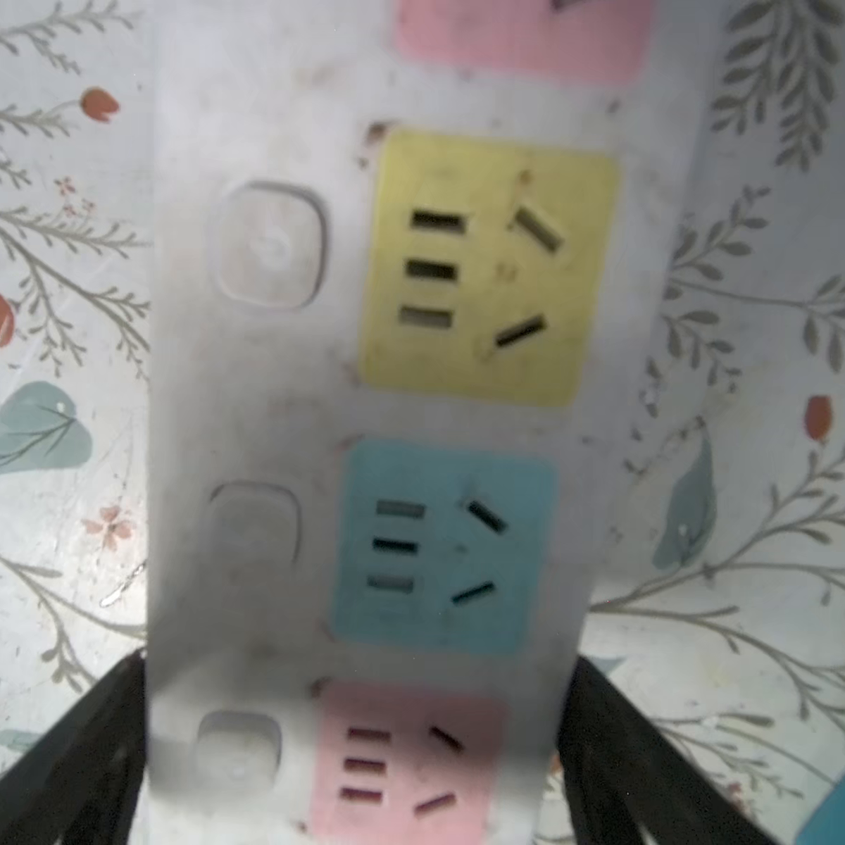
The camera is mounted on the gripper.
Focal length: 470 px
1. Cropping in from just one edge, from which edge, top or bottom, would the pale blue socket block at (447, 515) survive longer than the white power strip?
top
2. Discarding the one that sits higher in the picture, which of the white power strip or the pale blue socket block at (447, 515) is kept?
the pale blue socket block
